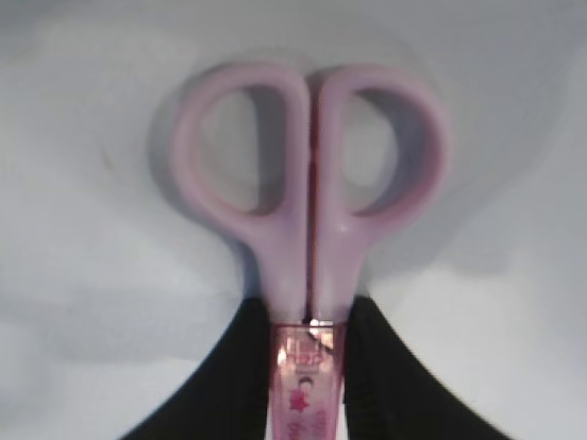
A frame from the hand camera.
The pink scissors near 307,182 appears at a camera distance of 103 millimeters.
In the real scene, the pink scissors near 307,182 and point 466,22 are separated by 41 millimeters, point to point.
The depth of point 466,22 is 92 millimeters.
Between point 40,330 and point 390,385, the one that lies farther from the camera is point 40,330.
